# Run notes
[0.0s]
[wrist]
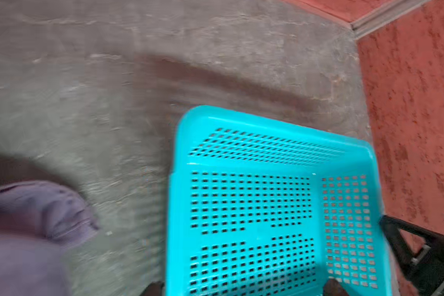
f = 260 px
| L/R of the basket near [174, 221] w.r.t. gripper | left |
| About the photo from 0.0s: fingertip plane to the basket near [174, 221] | 10.4 cm |
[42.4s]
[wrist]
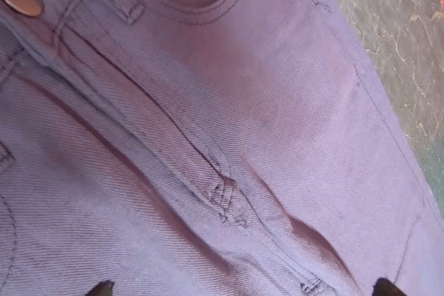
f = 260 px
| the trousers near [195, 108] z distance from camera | 17.8 cm |
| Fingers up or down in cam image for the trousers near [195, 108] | up |
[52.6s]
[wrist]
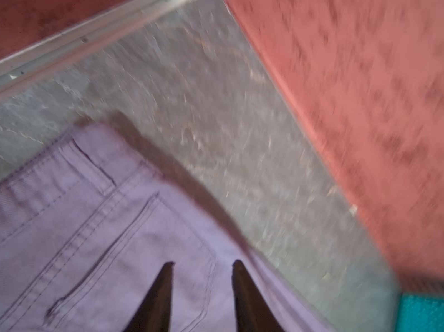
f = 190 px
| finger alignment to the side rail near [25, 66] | left: 21.0 cm, up: 8.6 cm |
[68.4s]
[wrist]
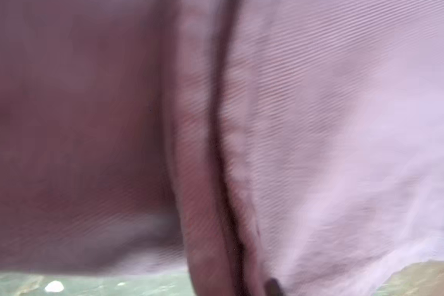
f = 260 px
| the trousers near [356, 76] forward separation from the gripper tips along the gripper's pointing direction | 4.5 cm |
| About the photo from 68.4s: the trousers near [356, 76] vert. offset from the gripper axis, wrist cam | up: 6.3 cm |
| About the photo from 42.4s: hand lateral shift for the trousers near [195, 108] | left: 3.3 cm |
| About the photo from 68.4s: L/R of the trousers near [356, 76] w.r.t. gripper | right |
